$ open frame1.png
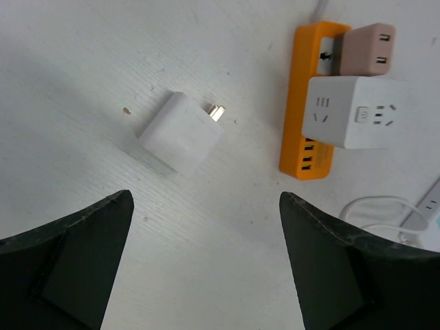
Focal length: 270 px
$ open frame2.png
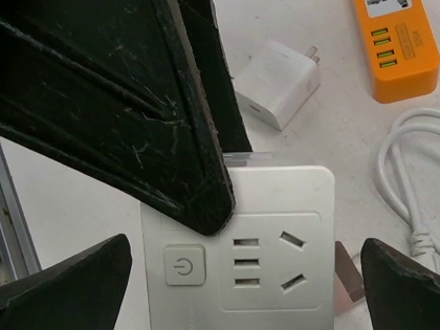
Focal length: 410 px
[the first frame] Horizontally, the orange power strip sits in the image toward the right.
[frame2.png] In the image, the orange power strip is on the right.
